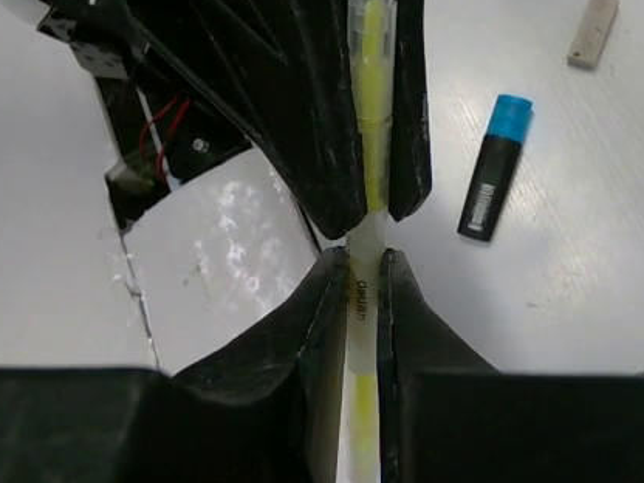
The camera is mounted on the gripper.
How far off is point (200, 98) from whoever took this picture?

507 millimetres

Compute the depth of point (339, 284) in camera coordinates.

118 millimetres

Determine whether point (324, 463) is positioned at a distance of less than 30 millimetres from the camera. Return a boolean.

false

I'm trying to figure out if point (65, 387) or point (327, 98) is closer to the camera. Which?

point (65, 387)

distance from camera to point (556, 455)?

31 millimetres

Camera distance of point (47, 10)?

389 millimetres

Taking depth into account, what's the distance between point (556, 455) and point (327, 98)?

96 millimetres

